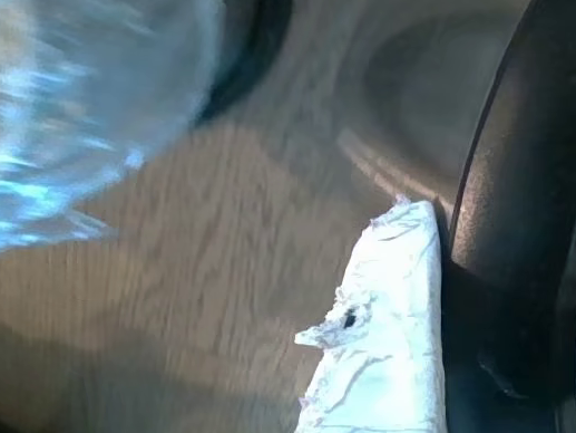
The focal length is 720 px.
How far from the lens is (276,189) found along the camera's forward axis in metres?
0.612

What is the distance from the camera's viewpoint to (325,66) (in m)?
0.572

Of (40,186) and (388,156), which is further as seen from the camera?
(388,156)

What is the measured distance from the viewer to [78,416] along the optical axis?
72.6cm

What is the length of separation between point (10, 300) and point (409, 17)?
0.431 meters

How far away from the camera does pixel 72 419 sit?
0.728 m

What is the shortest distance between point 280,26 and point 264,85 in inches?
1.84

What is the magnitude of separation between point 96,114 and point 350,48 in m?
0.286

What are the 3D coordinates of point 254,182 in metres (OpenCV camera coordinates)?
(-0.024, -0.028, 0.614)

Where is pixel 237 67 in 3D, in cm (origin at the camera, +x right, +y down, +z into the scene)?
(-3.5, -11.4, 58.6)

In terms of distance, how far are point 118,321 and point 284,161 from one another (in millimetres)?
218

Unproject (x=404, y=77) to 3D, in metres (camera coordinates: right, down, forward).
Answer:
(0.092, -0.108, 0.560)

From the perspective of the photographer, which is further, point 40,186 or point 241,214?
point 241,214

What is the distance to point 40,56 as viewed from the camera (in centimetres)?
28.5

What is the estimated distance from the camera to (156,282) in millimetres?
663

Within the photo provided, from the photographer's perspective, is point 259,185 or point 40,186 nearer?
point 40,186

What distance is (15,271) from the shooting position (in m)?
0.687

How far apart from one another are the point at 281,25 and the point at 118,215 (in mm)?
214

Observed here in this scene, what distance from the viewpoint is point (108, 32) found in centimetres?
31.0

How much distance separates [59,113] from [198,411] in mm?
449

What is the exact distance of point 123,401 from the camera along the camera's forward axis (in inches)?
27.96
